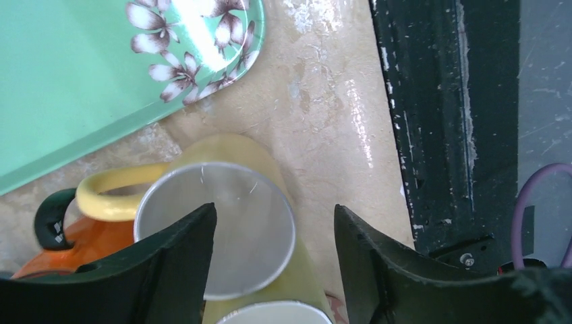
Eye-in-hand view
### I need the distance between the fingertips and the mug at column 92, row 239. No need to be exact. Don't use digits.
thirteen centimetres

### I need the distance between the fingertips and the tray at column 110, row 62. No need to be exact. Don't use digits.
sixteen centimetres

